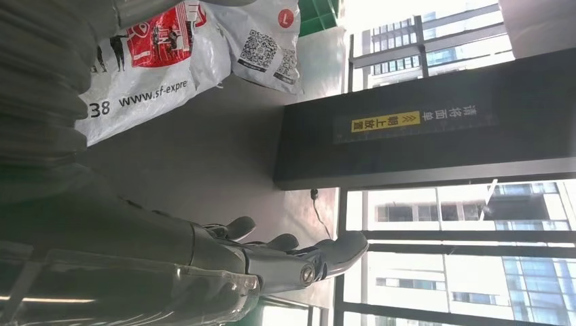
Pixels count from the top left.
What's nearer the camera in this picture, point x=119, y=139 or point x=228, y=214? Answer: Point x=119, y=139.
What is the direct line distance between point x=119, y=139 and point x=228, y=214? Roughly is fine. Answer: 153 mm.
